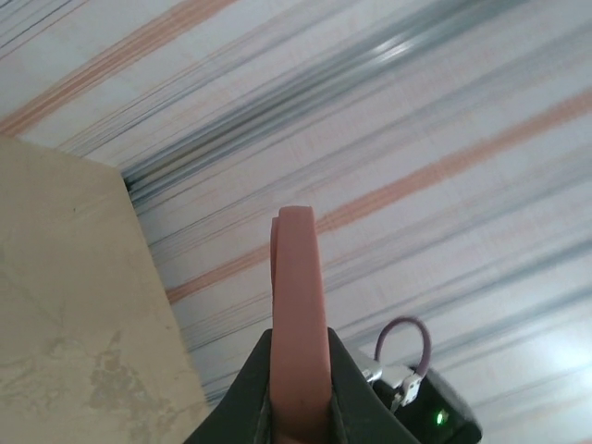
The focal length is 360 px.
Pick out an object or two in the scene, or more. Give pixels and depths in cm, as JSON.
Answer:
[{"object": "pink phone case", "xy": [298, 305], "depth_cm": 8.2}]

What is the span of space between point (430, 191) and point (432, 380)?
0.429 meters

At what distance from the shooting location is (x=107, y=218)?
2.055 feet

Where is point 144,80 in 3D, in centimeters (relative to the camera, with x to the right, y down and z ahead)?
(-21.4, -20.3, 52.0)

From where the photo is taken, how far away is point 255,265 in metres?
0.729

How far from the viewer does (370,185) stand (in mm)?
696

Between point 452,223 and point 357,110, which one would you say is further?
point 357,110

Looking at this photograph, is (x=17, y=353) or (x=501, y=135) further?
(x=501, y=135)

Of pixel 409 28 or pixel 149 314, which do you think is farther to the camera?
pixel 409 28

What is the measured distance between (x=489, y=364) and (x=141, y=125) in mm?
744

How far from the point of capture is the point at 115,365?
499mm

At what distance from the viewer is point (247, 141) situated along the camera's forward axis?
0.748 m

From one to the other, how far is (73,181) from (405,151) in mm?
588

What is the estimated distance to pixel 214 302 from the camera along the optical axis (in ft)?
2.429

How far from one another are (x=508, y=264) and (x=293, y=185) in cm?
42.0

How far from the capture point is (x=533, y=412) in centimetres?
61.8

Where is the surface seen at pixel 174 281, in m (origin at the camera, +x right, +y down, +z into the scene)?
(-0.249, 0.131, 0.760)

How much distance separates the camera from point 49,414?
0.389 meters
